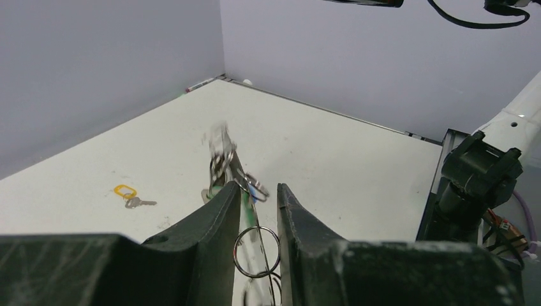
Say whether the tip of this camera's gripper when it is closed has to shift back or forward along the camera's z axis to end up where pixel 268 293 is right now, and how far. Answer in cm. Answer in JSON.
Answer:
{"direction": "forward", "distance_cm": 20.5}

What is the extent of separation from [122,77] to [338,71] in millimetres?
580

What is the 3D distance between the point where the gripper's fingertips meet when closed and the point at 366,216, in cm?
38.1

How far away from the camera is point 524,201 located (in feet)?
1.635

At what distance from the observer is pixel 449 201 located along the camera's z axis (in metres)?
0.438

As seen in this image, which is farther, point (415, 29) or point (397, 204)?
point (415, 29)

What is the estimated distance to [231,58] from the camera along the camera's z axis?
0.979 metres

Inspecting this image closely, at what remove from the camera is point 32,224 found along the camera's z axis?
44.9cm

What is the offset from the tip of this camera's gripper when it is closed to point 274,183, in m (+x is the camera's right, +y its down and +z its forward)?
(0.016, 0.037, 0.388)

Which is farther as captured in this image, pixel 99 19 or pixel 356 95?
pixel 356 95

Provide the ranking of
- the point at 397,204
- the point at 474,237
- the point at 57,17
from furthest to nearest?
the point at 57,17 > the point at 397,204 > the point at 474,237

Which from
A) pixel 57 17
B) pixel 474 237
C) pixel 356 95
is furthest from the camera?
pixel 356 95

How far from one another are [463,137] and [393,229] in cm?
38.6

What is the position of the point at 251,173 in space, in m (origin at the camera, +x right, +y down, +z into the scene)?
(-0.035, 0.035, 0.560)

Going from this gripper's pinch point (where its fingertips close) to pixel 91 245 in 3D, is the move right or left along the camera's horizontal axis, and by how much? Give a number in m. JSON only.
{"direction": "left", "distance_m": 0.016}

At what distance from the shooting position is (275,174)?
558mm

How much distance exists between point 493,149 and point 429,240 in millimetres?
160

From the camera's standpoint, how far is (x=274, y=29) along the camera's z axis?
82.6 centimetres

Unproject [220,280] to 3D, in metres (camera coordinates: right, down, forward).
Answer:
(-0.016, 0.041, 0.092)

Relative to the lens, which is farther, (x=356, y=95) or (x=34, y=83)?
(x=356, y=95)

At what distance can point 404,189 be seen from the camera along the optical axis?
1.747 ft

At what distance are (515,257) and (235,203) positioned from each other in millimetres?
496

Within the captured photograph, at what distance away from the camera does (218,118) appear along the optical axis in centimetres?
73.5

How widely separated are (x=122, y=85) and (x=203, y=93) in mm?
227

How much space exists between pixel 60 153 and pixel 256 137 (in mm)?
438

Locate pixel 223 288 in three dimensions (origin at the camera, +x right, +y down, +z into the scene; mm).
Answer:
(-16, 47, 98)

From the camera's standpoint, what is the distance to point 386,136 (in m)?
0.680
